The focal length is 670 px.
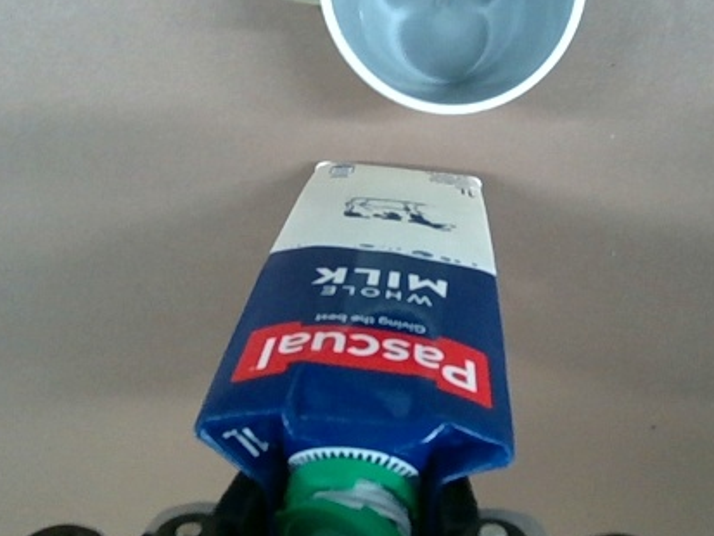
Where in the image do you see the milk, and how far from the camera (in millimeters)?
[369, 327], 160 millimeters

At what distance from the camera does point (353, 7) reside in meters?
0.26

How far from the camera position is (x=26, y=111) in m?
0.32

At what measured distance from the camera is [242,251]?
1.102ft

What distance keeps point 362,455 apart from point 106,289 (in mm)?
252

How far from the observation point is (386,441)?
13.3 centimetres

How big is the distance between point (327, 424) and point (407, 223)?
96 millimetres

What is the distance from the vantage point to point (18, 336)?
362mm

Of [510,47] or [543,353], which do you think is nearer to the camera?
[510,47]

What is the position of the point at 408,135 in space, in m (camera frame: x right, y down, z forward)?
(0.024, -0.062, 0.310)

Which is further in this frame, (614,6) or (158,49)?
(158,49)

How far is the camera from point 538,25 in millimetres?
244

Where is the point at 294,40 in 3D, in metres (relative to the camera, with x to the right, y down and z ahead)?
(-0.028, -0.103, 0.302)

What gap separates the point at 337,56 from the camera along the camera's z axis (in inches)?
11.89

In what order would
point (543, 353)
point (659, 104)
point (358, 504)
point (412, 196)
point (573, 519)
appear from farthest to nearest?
point (573, 519), point (543, 353), point (659, 104), point (412, 196), point (358, 504)

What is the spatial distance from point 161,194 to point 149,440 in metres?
0.14

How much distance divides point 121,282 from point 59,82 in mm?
101

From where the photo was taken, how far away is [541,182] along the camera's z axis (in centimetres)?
31.1
